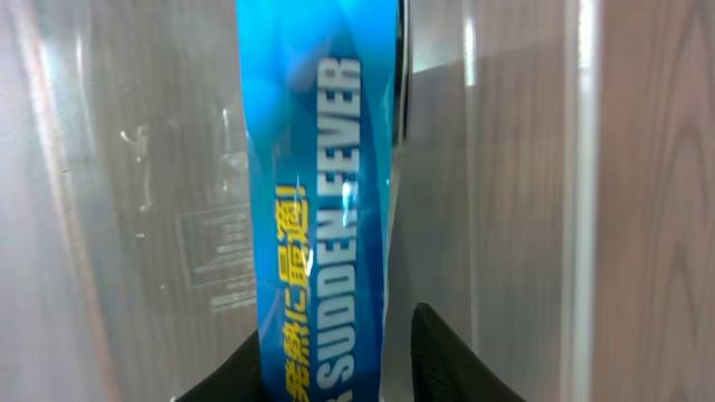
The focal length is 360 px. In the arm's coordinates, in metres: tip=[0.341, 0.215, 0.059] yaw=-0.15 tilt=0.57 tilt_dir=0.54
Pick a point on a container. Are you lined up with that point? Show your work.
Container: at (133, 168)
Going straight down, the gripper lands at: (283, 267)
Error right in the picture ≈ -0.055 m
Error up in the picture ≈ 0.042 m
Picture right, in the arm's axes = (cos(yaw), sin(yaw)) = (cos(-0.15), sin(-0.15)) = (0.989, -0.149)
Picture up, in the arm's axes = (-sin(yaw), cos(yaw)) = (0.149, 0.989)
Move = error right × picture right + error up × picture up = -0.055 × (0.989, -0.149) + 0.042 × (0.149, 0.989) = (-0.048, 0.050) m
New position = tip + move = (0.341, 0.215) + (-0.048, 0.050) = (0.293, 0.265) m
Length of the move = √((-0.048)² + 0.050²) = 0.069 m
Lined up (within 0.02 m)? 0.069 ≥ 0.02, so no
